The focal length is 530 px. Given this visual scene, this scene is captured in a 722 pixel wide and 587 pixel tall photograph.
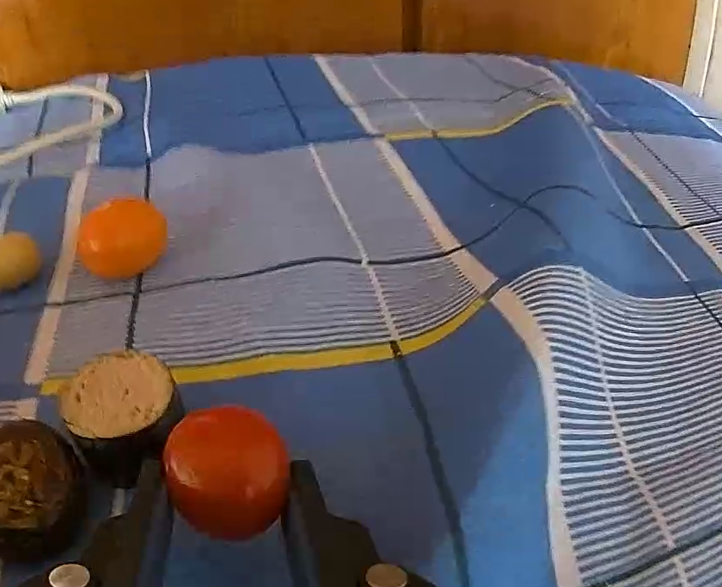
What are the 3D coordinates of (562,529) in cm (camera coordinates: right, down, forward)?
(6.0, 6.3, 13.2)

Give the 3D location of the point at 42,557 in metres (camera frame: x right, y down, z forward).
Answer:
(-0.082, 0.072, 0.111)

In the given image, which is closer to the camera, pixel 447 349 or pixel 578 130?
pixel 447 349

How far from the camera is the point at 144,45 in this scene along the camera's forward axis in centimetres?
38.2

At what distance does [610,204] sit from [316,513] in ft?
0.769

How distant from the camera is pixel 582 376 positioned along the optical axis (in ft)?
0.548

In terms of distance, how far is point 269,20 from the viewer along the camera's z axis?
0.402 meters

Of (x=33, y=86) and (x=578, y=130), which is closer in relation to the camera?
(x=578, y=130)

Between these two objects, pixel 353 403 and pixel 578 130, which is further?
pixel 578 130

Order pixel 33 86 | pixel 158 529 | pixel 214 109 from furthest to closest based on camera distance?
pixel 33 86 → pixel 214 109 → pixel 158 529

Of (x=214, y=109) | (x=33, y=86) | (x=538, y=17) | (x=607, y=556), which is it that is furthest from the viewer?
(x=538, y=17)

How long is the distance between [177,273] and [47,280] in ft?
0.202

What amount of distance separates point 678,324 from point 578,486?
10.7cm

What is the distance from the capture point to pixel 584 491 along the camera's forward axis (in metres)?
0.142

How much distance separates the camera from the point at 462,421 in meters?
0.158

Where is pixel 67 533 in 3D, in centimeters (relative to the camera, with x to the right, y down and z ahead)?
(-7.5, 6.4, 11.5)

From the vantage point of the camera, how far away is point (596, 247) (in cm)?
21.2

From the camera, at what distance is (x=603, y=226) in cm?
23.3

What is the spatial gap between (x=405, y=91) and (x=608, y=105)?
173 millimetres

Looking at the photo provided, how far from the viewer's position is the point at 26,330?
0.599ft

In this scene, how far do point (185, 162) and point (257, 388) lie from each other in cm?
16.0

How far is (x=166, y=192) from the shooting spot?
0.253 metres

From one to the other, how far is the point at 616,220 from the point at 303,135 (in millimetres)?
181
